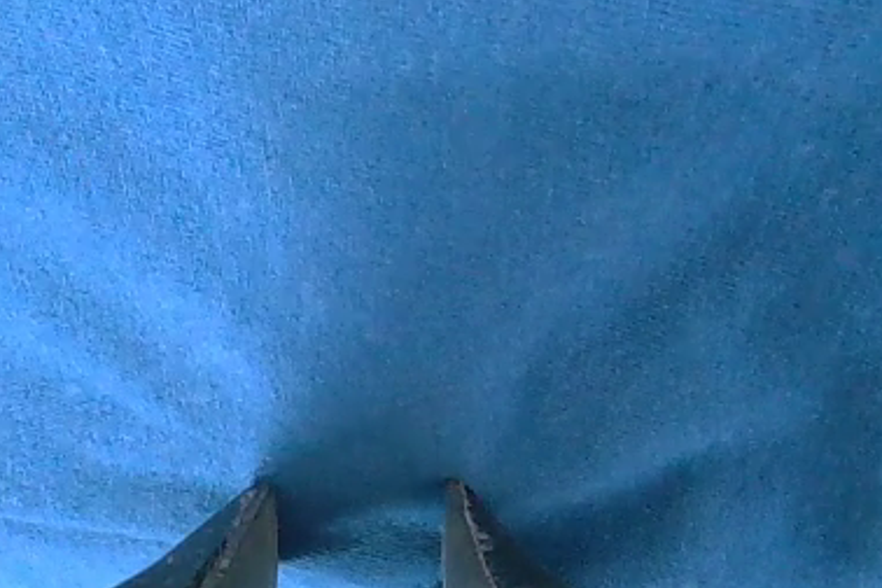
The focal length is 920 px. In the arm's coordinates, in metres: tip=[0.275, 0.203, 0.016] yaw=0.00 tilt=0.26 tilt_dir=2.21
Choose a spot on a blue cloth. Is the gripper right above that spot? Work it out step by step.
Blue cloth: at (73, 204)
Where the gripper would land: (357, 510)
Gap right in the image ≈ -0.034 m
Gap up in the image ≈ 0.055 m
Image right, in the arm's axes = (cos(yaw), sin(yaw)) = (cos(0.00), sin(0.00)) = (1.000, 0.000)
Image up, in the arm's axes = (-sin(yaw), cos(yaw)) = (0.000, 1.000)
Move = gap right × image right + gap up × image up = -0.034 × (1.000, 0.000) + 0.055 × (0.000, 1.000) = (-0.034, 0.055) m
Goal = tip + move = (0.275, 0.203) + (-0.034, 0.055) = (0.241, 0.258) m
Length of the move = √((-0.034)² + 0.055²) = 0.065 m
Lined up (within 0.02 m)? 0.065 ≥ 0.02, so no
